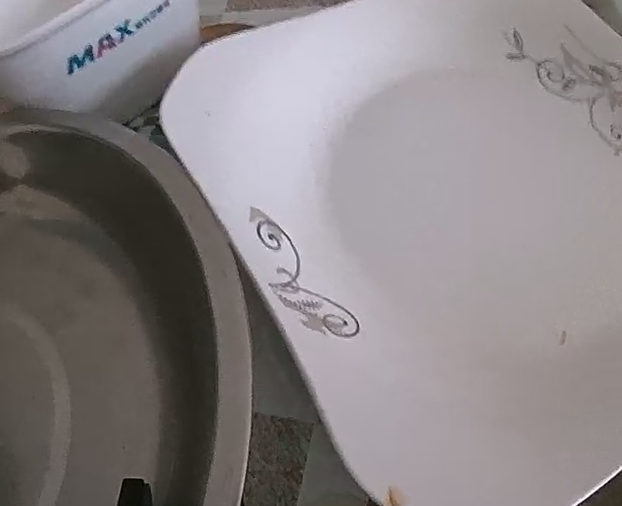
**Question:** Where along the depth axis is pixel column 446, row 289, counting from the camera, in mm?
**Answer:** Somewhere near 144 mm.

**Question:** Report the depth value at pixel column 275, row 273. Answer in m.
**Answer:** That's 0.132 m.

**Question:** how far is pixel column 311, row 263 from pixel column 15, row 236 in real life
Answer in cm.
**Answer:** approx 10.6 cm

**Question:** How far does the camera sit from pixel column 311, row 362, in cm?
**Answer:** Estimated at 11.4 cm.

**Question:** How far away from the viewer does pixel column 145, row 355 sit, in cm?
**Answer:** Roughly 14.0 cm from the viewpoint.

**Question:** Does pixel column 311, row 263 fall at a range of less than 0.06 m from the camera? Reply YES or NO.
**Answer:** NO

